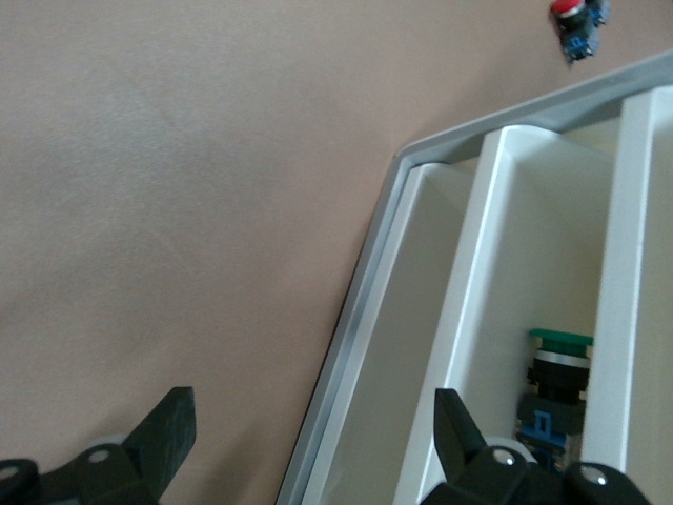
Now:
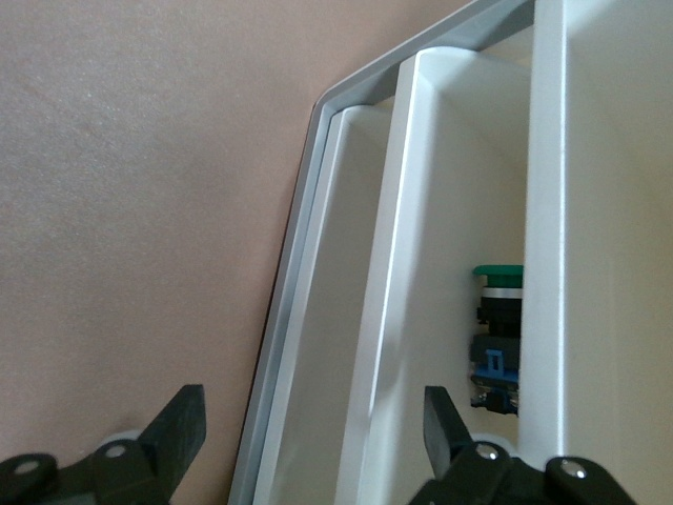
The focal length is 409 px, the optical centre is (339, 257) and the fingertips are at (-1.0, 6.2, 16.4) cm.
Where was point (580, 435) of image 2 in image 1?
out of view
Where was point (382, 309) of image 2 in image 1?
[449, 357]
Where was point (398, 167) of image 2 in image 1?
[476, 227]
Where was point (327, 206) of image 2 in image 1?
[398, 251]
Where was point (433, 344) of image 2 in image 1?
[489, 396]
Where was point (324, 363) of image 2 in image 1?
[379, 398]
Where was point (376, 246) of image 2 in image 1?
[449, 298]
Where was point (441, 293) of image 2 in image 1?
[497, 348]
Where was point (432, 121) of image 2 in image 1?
[509, 190]
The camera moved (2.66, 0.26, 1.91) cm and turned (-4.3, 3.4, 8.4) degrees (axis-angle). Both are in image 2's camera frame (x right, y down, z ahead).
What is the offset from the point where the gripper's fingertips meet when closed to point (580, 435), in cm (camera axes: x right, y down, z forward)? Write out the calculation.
Match in image 1: out of view, so can't triangulate
Depth: about 16.0 cm
Right of the camera: about 9.6 cm
Down from the camera: about 7.1 cm
From the fingertips = (right, down, depth) - fingertips = (9.6, 7.1, 16.0) - (-1.0, 6.2, 16.4) = (10.6, 0.9, -0.4) cm
If I closed now, would that point be between the fingertips? no
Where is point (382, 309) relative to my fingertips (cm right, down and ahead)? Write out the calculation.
Match in image 1: (449, 357)
Lens distortion: small
Corrected for the turn = (449, 357) rotated by (4.3, -3.4, -8.4) degrees = (433, 309)
Parallax in x = 433 - 382 = 51 px
Pixels from centre = 433 - 339 = 94 px
Depth = (focal length * move right - pixels from centre * move ahead) / parallax = (409 * 2.66 - 94 * 1.91) / 51 = (1087.94 - 179.54) / 51 = 908.4 / 51 = 17.8 cm
Right of the camera = (x - centre x) * depth / focal length = (382 - 339) * 17.8 / 409 = 1.9 cm
Down from the camera = (y - centre y) * depth / focal length = (309 - 257) * 17.8 / 409 = 2.3 cm
From the fingertips = (right, down, depth) - fingertips = (1.9, 2.3, 17.8) - (-1.0, 6.2, 16.4) = (2.9, -3.9, 1.4) cm
If I closed now, would that point be between the fingertips? no
